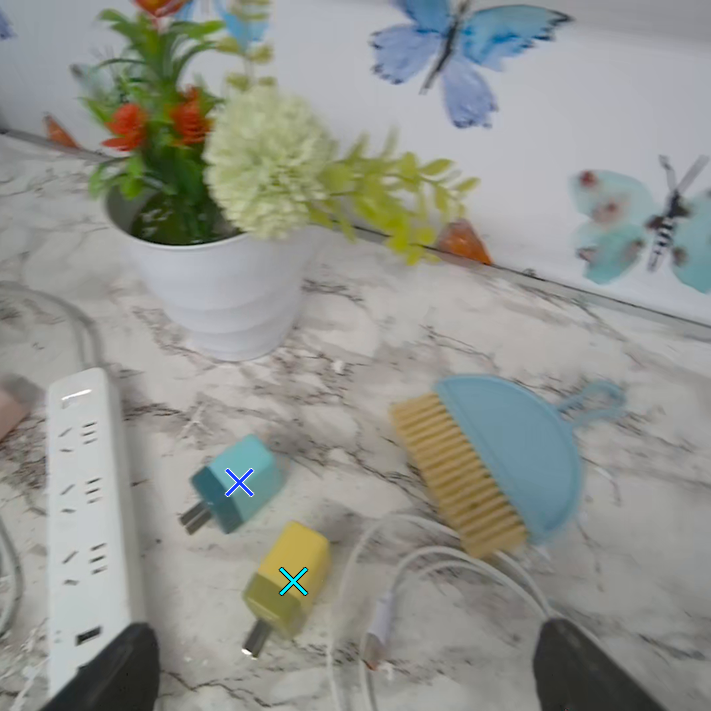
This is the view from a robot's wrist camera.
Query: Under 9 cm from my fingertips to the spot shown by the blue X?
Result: no
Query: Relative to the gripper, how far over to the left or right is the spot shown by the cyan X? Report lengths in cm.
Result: 2.3 cm to the left
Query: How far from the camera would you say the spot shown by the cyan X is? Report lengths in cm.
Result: 22.1 cm
